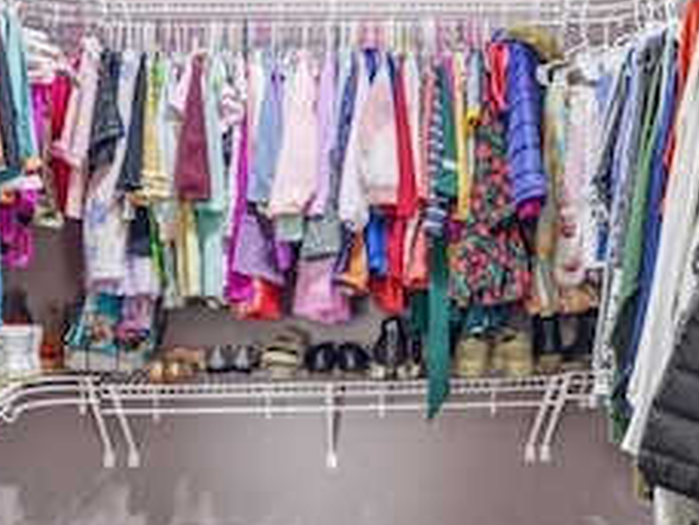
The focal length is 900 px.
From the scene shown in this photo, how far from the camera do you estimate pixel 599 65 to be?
2428 millimetres

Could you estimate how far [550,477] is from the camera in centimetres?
288

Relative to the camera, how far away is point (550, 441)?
2.87 meters

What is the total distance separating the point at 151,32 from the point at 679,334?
6.85ft

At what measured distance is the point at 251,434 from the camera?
2.84m

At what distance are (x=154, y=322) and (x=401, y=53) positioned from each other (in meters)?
1.06

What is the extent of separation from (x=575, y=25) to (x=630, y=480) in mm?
1475

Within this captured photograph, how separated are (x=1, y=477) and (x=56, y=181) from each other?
1.02 metres

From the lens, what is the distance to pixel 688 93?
5.04 ft

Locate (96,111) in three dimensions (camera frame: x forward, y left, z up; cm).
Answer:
(239, 68, 41)

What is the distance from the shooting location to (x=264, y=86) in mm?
2471

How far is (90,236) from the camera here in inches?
95.5

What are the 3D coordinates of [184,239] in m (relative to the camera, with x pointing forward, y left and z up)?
(2.48, 0.46, 0.07)

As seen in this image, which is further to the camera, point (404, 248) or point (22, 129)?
point (404, 248)

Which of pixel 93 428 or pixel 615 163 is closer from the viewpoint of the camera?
pixel 615 163

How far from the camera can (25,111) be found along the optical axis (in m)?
2.01

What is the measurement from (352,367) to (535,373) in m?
0.54

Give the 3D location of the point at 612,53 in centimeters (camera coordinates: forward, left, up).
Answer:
(237, -70, 56)

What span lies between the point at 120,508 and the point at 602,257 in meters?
1.68

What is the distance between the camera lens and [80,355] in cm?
261
